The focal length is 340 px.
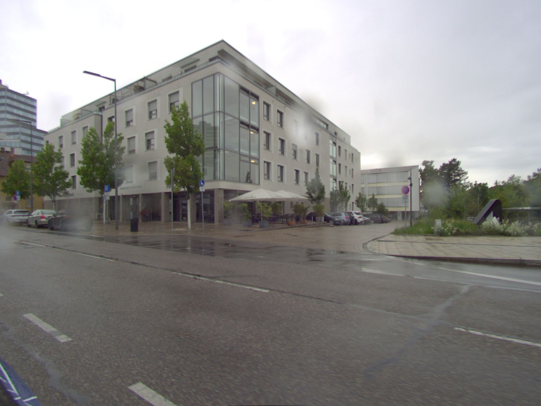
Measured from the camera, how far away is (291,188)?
40354 millimetres

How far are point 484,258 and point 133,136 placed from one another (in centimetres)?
3496

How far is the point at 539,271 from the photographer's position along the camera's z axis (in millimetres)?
8562

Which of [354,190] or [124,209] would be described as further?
[354,190]

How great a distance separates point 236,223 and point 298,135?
17662 millimetres

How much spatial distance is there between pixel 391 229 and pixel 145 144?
83.5 feet

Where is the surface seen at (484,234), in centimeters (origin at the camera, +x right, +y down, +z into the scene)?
(1384, 199, 2189)

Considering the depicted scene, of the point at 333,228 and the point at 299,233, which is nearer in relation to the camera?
the point at 299,233

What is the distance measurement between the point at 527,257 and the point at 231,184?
74.1 feet

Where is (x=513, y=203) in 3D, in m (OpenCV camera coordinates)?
(32.95, 0.00, 45.75)

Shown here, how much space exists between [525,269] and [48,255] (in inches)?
565

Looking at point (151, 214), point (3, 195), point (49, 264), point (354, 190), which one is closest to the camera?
point (49, 264)

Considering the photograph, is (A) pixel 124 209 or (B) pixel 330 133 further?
(B) pixel 330 133

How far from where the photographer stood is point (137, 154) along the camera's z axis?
35610 mm

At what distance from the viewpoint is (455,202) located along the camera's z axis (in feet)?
213

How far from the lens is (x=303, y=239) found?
59.4ft

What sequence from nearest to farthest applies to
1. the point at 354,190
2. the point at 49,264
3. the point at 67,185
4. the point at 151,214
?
the point at 49,264 < the point at 151,214 < the point at 67,185 < the point at 354,190

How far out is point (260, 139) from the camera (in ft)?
111

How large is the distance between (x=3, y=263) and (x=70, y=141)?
43.9 metres

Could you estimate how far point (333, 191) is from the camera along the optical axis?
55482mm

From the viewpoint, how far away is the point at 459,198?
220 feet

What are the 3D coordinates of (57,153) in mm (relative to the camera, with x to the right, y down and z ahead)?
(-25699, -5835, 40638)

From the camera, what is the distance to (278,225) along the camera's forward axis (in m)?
28.7
